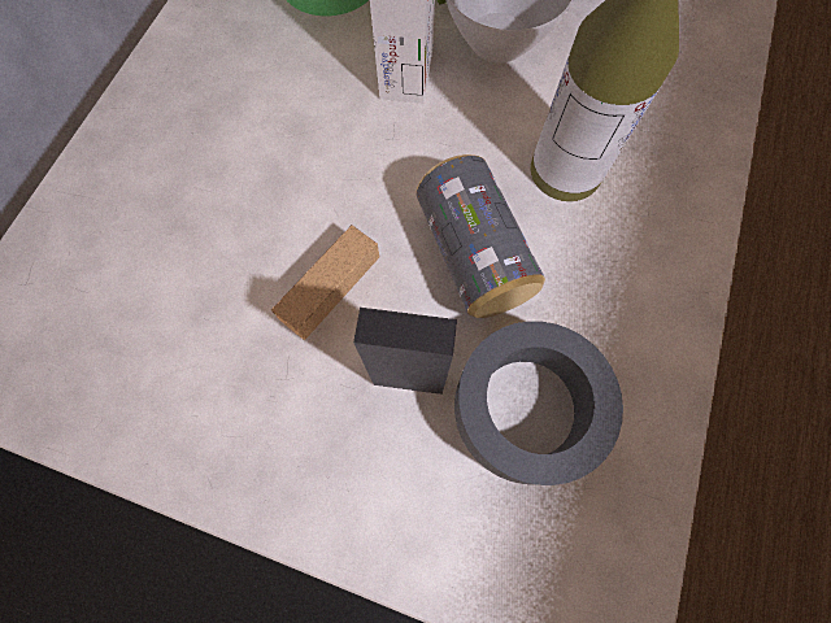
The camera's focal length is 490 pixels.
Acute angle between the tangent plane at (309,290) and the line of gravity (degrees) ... 90
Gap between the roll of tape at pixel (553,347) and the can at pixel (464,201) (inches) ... 0.8
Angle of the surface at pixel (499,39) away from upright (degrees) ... 19
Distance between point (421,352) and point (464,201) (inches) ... 6.1
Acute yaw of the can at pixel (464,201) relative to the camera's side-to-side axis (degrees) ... 69
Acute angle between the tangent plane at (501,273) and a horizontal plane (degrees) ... 9
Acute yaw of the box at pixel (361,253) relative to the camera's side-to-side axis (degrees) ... 51
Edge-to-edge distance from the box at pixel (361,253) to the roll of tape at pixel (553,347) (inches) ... 4.7
